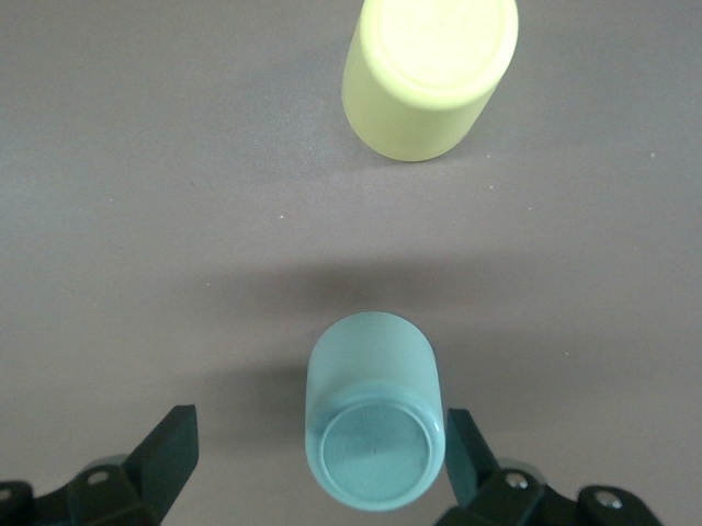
From the lens, the surface at [612, 319] is about 241 millimetres away.
In camera coordinates, the surface at [580, 346] has a depth of 243 millimetres.
From the lens, the surface at [248, 460] is about 256 millimetres away.
In this image, the depth of the surface at [387, 446] is roughly 162 millimetres.
The camera sees the surface at [285, 438] at a depth of 254 millimetres.
